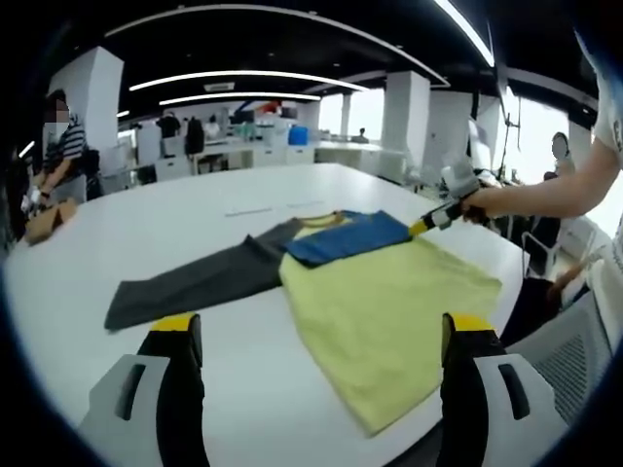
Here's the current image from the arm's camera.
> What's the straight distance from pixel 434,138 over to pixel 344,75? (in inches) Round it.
Approximately 107 in.
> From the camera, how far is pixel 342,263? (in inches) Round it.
Approximately 14 in.
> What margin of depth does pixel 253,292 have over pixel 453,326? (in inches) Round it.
Approximately 8 in.
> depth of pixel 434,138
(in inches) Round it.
Approximately 151 in.
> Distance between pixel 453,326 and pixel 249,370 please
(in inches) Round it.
Approximately 8 in.
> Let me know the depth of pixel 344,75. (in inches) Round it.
Approximately 163 in.
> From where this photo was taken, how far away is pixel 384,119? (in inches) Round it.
Approximately 151 in.
